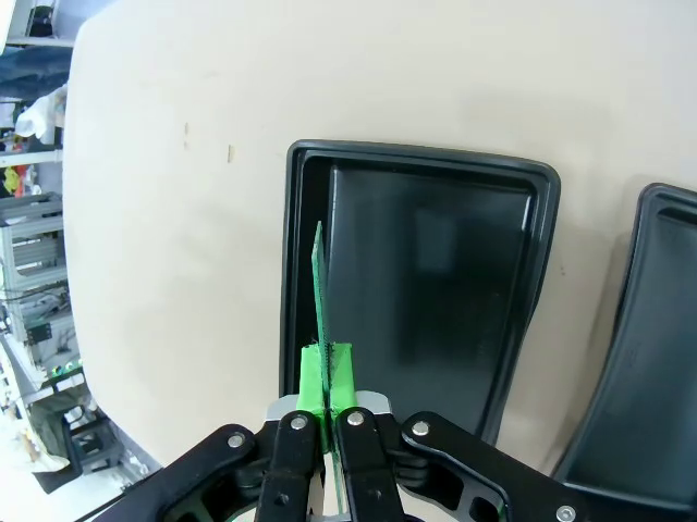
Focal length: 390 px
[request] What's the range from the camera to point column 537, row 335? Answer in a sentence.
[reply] Point column 537, row 335 has a depth from the camera of 18.9 centimetres.
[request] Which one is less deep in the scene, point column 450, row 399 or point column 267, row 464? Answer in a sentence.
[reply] Comparing how far point column 450, row 399 and point column 267, row 464 are from the camera, the nearer is point column 267, row 464.
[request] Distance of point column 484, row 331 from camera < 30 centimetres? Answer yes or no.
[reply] yes
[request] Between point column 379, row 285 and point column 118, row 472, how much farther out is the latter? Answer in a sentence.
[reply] Point column 118, row 472 sits deeper in the scene than point column 379, row 285, by 237.7 centimetres.
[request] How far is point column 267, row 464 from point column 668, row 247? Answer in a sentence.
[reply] The real-world distance between point column 267, row 464 and point column 668, row 247 is approximately 19.1 centimetres.
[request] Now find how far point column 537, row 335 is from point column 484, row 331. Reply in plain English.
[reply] Straight-line distance, point column 484, row 331 to point column 537, row 335: 2.9 centimetres.
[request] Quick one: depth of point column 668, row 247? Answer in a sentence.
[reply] Point column 668, row 247 has a depth from the camera of 14.4 centimetres.
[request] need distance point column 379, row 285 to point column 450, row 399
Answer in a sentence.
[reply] The straight-line distance between point column 379, row 285 and point column 450, row 399 is 8.0 centimetres.
